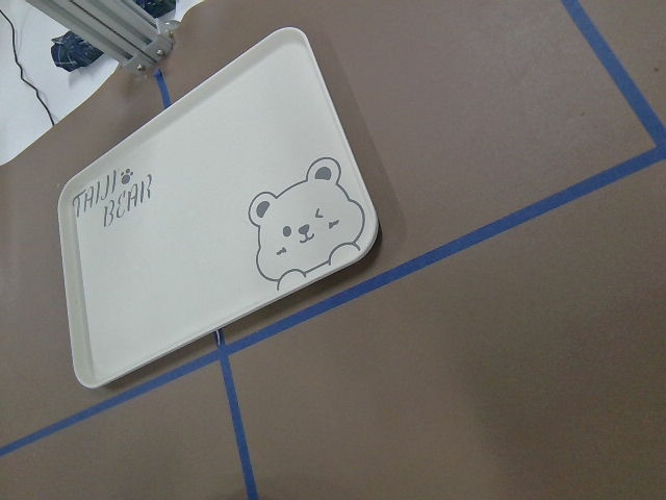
**Between the surface at (464, 267) and the surface at (114, 119), which is at greater depth?**
surface at (114, 119)

**Between the surface at (183, 73) and the surface at (312, 31), which is at greater depth?**
surface at (183, 73)

**Between the surface at (8, 422) and the surface at (274, 286), which is at greater depth?**
surface at (8, 422)

**The surface at (69, 295) is how far from the surface at (312, 31)? I need it in cm. Just the number.**
40.1

